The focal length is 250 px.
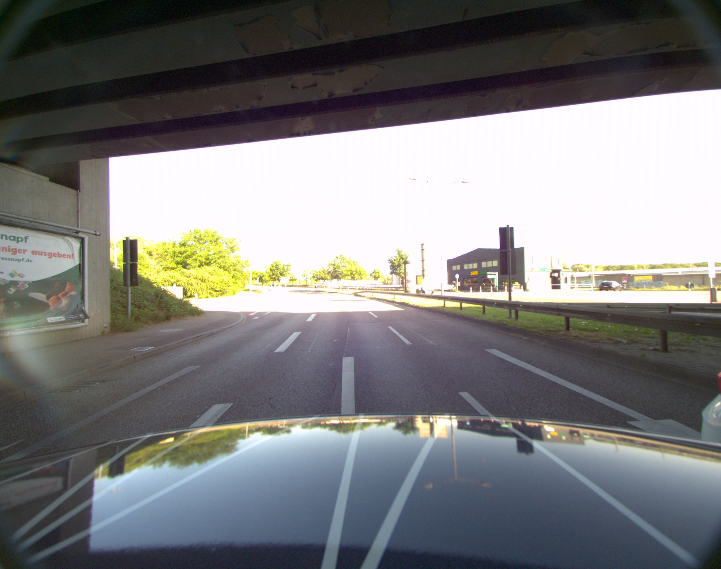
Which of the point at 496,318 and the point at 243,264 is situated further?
the point at 243,264

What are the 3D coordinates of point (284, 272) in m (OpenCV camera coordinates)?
(-16.73, -3.31, 55.08)

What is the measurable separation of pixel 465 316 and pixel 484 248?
42.7 m

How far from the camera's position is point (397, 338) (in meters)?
7.96

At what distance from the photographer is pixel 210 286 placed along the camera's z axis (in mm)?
45998

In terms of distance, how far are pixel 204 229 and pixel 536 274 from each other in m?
63.9

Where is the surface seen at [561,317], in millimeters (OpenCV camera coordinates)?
(5078, 775, 6442)

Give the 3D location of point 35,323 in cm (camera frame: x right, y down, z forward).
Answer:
(-830, 92, 643)

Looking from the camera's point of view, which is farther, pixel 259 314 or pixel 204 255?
pixel 204 255

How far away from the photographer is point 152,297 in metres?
12.8

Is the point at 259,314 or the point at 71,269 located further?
the point at 259,314

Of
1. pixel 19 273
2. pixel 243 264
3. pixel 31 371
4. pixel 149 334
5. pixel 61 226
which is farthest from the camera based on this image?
pixel 243 264

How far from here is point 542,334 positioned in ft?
22.7

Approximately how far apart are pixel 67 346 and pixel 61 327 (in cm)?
60

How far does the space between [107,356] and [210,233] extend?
55628 millimetres

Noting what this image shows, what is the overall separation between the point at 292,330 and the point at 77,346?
20.2 ft

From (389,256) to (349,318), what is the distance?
43.5 m

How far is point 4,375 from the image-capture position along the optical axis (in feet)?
16.2

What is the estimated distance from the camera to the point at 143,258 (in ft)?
144

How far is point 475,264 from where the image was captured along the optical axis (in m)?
50.3

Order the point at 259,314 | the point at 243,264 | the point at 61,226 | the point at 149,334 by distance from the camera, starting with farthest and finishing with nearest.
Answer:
the point at 243,264
the point at 259,314
the point at 149,334
the point at 61,226

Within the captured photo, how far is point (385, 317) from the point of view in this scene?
42.5 feet

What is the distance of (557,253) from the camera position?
44504 millimetres
